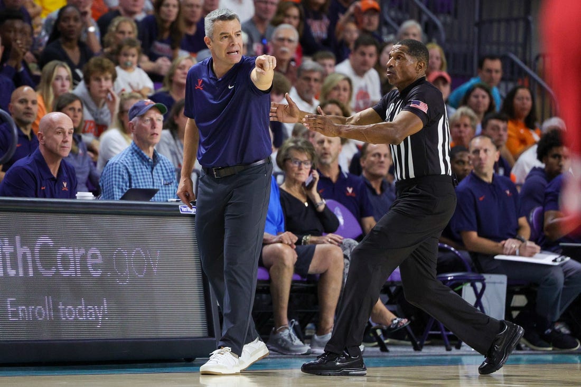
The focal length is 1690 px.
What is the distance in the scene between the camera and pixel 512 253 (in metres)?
15.8

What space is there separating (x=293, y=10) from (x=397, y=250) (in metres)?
13.0

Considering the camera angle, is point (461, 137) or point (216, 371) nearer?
point (216, 371)

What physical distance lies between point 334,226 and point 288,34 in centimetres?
669

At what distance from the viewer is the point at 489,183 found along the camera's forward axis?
16281 mm

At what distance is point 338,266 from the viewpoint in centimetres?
1395

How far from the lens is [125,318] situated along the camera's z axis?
433 inches

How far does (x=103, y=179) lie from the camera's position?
13.4 meters

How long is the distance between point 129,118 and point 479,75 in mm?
11977

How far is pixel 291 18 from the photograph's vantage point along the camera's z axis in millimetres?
22922

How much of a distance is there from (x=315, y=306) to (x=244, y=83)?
220 inches

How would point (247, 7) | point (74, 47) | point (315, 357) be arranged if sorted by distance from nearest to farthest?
1. point (315, 357)
2. point (74, 47)
3. point (247, 7)

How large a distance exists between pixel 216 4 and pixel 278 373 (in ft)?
40.9

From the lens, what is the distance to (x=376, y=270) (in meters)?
10.2

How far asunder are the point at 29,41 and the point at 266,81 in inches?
346

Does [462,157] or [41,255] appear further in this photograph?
[462,157]

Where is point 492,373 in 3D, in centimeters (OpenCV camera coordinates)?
(131, 117, 1099)

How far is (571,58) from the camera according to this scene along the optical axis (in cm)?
405

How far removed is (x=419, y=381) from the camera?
9.73 m

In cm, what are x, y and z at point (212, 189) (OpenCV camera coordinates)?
(-47, -3, 1021)

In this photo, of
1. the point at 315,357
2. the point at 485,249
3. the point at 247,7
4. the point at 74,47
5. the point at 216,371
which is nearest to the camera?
the point at 216,371

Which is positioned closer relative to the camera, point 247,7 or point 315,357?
point 315,357

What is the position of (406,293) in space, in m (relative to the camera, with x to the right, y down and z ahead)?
(0.74, 0.64, 10.73)
